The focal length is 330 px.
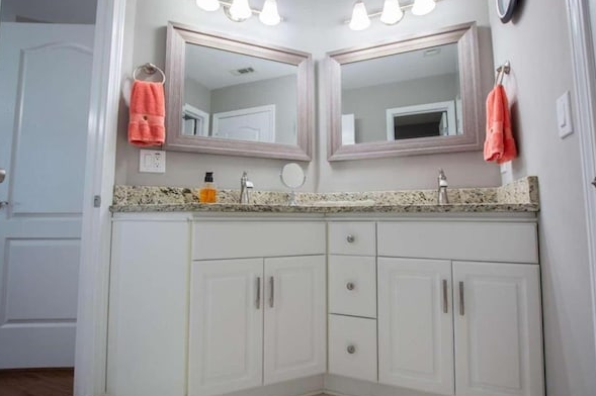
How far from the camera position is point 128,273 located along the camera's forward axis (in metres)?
1.40

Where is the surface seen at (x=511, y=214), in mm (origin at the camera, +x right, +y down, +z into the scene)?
(773, 61, 1173)

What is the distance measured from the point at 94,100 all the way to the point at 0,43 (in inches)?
33.2

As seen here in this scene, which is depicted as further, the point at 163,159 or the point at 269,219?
the point at 163,159

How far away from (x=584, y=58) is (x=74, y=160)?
87.7 inches

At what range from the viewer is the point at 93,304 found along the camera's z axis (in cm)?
144

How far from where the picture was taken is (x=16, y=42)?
6.04 feet

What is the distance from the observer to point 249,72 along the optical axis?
196 centimetres

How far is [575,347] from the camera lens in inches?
36.2

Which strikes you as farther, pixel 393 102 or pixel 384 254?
pixel 393 102

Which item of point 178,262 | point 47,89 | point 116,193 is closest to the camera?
point 178,262

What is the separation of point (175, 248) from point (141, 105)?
775 millimetres

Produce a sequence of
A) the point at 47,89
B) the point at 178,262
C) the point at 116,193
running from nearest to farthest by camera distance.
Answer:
the point at 178,262 → the point at 116,193 → the point at 47,89

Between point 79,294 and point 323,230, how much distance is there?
1.10 meters

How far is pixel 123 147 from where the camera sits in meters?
1.61

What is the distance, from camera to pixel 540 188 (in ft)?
3.71

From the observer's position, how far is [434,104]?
180cm

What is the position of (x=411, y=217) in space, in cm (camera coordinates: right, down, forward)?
(46, 8, 131)

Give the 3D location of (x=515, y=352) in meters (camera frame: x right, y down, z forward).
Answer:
(0.75, 0.53, 1.12)

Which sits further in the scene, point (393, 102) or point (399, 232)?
point (393, 102)

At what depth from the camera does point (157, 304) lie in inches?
50.0

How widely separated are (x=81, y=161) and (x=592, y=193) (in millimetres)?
2218

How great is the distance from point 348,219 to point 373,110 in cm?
82
